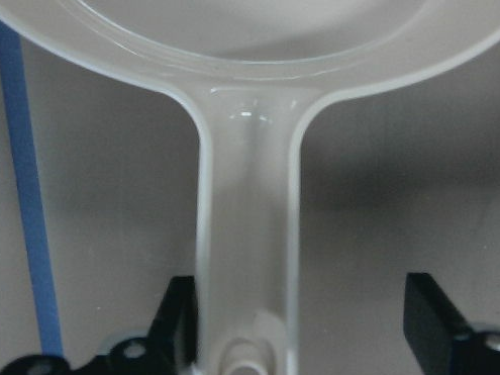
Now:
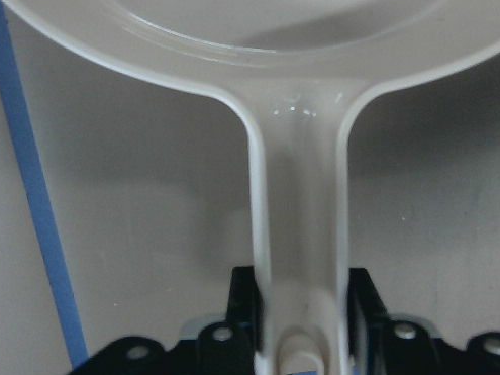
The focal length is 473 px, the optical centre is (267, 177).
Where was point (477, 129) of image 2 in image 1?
[485, 142]
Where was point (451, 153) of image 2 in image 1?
[458, 165]
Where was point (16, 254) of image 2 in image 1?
out of view
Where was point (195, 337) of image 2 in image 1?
on the gripper
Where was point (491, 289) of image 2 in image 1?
[498, 315]
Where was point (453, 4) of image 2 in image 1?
[464, 6]
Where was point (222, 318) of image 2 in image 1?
on the gripper
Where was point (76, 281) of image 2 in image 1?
[59, 280]
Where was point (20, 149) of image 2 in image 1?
[15, 134]
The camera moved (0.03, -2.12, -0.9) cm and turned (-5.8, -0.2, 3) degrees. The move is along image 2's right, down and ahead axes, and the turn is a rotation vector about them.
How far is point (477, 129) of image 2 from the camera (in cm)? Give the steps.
Match in image 1: (485, 142)
Lens distortion: small
Without the rotation = (485, 142) rotated by (5.8, 0.2, -3) degrees = (487, 82)
Shift in y = 82 - 129 = -47 px
Pixels from centre = 82 - 177 = -95 px
Depth = (focal length * move down - pixels from centre * move ahead) / shift = (473 * (-2.12) - (-95) * (-0.9)) / (-47) = (-1002.76 - 85.5) / (-47) = -1088.26 / (-47) = 23.2 cm
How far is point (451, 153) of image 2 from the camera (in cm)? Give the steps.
Match in image 1: (458, 165)
Lens distortion: small
Without the rotation = (458, 165) rotated by (5.8, 0.2, -3) degrees = (459, 107)
Shift in y = 107 - 153 = -46 px
Pixels from centre = 107 - 177 = -70 px
Depth = (focal length * move down - pixels from centre * move ahead) / shift = (473 * (-2.12) - (-70) * (-0.9)) / (-46) = (-1002.76 - 63) / (-46) = -1065.76 / (-46) = 23.2 cm
